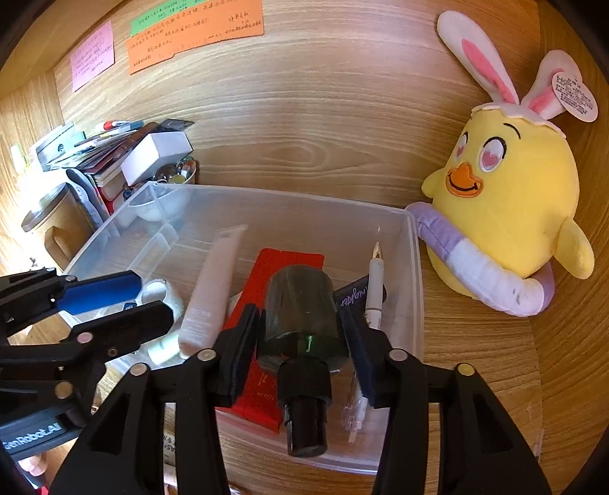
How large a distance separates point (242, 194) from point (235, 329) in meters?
0.12

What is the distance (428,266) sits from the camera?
216 millimetres

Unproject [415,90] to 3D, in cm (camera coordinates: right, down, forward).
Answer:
(11.9, -16.8, 18.0)

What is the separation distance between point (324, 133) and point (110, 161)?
27.3 cm

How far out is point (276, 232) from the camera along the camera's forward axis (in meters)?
0.20

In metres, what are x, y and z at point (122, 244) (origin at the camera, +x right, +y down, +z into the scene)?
(-0.177, -0.009, 0.186)

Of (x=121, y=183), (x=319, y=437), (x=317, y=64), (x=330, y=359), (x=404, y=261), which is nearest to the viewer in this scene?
(x=319, y=437)

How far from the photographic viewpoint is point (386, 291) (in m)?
0.17

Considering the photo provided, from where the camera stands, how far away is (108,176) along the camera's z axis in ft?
0.71

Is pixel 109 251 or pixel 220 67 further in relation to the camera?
pixel 220 67

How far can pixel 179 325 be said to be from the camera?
0.17 meters

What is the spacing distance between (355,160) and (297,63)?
0.430ft

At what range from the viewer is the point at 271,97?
0.722 ft

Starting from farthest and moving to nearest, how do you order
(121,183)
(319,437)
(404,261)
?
(121,183)
(404,261)
(319,437)

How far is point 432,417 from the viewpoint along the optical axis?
0.395 ft

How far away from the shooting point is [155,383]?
63 millimetres

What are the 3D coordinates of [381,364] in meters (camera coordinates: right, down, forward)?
(0.028, 0.039, 0.072)

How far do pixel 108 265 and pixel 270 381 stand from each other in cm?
18.4

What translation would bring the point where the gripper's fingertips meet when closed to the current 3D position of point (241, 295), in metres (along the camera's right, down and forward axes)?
(-0.044, -0.005, 0.040)

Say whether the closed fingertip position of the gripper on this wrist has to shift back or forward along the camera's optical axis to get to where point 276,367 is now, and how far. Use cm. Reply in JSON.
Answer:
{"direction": "back", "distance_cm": 3.3}

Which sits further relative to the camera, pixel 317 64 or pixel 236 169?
pixel 236 169

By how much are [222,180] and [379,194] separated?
215mm

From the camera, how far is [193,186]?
194 mm

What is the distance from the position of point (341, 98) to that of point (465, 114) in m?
0.14

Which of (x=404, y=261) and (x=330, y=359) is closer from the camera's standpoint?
(x=330, y=359)

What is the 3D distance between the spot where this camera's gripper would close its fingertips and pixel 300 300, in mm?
25

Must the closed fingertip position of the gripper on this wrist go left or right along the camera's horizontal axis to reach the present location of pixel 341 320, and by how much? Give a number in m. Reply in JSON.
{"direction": "right", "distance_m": 0.018}
